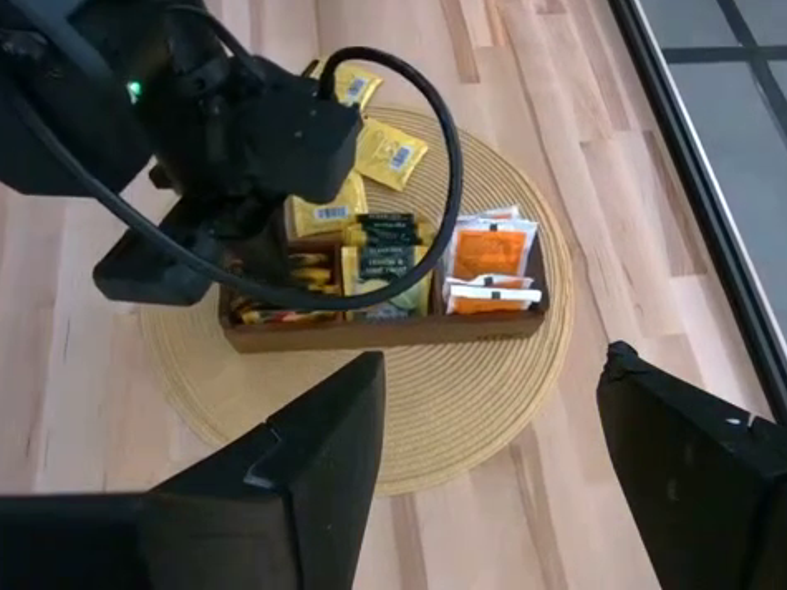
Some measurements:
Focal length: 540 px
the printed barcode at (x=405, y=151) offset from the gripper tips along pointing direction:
17.2 in
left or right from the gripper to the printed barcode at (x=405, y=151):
Left
